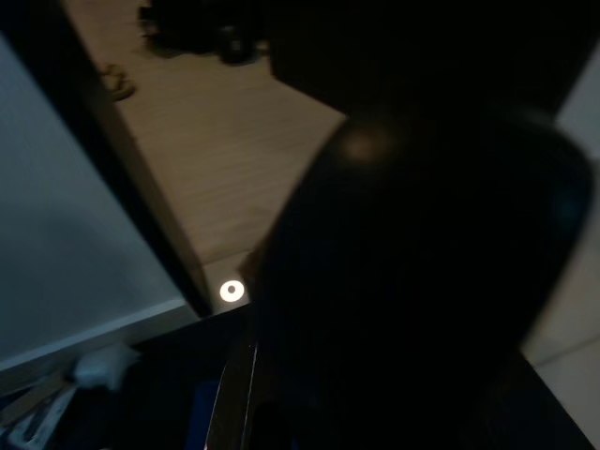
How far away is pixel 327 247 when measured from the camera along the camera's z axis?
0.289 feet

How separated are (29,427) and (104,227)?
392 millimetres

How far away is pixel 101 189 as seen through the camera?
0.481 metres

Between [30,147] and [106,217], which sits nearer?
[30,147]

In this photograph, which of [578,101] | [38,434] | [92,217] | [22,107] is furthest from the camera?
[578,101]

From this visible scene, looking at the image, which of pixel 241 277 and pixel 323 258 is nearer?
pixel 323 258

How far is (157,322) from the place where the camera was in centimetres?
70.9

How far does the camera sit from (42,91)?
375 millimetres

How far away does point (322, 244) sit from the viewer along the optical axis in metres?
0.089

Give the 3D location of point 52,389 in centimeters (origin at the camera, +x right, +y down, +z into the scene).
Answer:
(-41.7, 28.6, 64.8)

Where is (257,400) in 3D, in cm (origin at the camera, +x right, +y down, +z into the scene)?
(-0.8, 3.6, 7.6)

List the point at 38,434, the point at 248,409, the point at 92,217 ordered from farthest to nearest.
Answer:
the point at 38,434, the point at 92,217, the point at 248,409

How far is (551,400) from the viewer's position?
63.1 cm

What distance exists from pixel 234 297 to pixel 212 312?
0.174 feet

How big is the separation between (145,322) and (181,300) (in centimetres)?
7.2

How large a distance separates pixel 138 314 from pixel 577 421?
0.766 meters

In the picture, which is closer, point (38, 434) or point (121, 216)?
point (121, 216)

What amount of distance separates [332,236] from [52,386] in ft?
2.483

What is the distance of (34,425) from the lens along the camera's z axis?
2.073 ft

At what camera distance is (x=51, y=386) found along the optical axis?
65.0 cm

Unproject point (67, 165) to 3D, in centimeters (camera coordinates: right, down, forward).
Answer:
(-26.7, -6.6, 44.1)

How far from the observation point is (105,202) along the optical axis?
1.625 ft

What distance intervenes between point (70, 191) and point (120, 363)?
0.340 meters
